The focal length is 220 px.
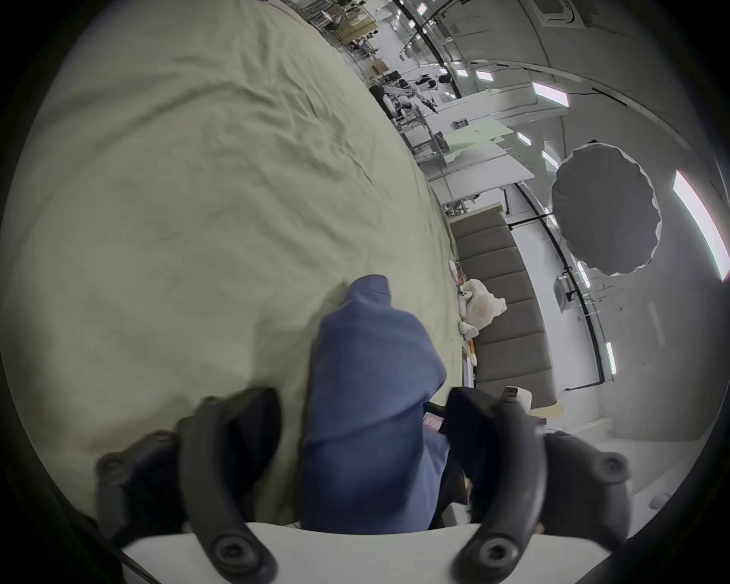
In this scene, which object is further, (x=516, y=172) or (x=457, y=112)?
(x=457, y=112)

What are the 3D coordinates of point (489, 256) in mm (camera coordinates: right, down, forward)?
(658, -192, 1020)

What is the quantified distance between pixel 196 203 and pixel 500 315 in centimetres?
106.2

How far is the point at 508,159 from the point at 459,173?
0.891 meters

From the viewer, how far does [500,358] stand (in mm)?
780

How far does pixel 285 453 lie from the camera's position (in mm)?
89

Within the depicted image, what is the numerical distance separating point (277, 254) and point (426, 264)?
375mm

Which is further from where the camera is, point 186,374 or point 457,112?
point 457,112

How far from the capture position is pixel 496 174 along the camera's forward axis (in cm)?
240.8

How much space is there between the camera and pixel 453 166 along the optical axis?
10.341 feet

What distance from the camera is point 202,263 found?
0.080m

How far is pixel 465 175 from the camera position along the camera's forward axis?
9.235ft

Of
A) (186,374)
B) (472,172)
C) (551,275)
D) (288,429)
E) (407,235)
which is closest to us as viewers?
(186,374)

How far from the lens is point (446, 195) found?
275.7cm

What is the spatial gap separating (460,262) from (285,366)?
1169 millimetres

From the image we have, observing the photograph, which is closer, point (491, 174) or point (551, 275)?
point (491, 174)

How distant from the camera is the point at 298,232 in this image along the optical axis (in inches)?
5.57

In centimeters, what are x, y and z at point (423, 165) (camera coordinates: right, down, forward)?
(116.4, -255.6, 374.6)

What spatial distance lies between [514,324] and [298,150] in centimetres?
100.9

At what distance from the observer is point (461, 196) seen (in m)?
2.549

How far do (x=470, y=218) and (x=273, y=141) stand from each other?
1.334 meters

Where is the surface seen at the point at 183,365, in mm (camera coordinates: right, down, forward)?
(-74, 30, 64)

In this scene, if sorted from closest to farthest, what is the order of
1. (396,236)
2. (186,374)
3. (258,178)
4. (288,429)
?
(186,374) < (288,429) < (258,178) < (396,236)
